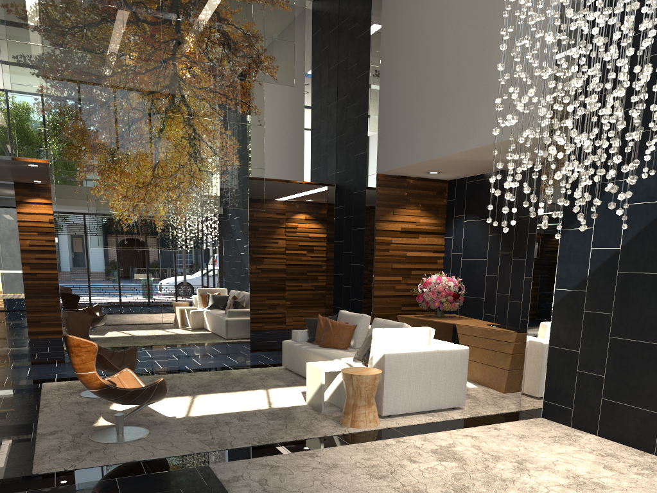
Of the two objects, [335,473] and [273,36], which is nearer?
[335,473]

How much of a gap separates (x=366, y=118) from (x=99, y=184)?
3.97 metres

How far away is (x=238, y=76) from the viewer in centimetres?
823

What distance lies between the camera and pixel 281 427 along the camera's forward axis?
193 inches

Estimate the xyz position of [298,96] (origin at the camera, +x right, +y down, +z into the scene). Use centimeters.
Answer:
(-48, -230, 960)

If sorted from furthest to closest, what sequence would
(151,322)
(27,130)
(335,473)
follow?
(151,322)
(27,130)
(335,473)

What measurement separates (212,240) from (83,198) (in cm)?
211

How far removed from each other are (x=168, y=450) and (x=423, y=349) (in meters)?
2.63

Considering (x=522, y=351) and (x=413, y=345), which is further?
(x=522, y=351)

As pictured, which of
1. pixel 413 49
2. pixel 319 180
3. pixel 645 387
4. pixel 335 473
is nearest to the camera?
pixel 335 473

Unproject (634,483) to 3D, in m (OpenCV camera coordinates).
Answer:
(2.20, 1.66, 3.69)

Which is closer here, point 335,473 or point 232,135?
point 335,473

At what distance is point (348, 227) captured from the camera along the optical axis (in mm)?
9388

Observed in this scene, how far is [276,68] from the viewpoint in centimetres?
846

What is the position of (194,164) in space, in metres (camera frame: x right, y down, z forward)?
(-1.81, -1.05, 7.92)

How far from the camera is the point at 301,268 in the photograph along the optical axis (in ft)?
41.7

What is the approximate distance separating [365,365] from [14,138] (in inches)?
194

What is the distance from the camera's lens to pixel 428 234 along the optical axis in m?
9.03

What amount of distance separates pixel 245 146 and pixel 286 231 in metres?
4.48

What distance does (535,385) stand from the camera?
5.51 meters

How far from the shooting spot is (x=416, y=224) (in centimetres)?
892

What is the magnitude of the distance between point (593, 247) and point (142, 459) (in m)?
4.27

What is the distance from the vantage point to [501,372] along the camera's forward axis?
259 inches
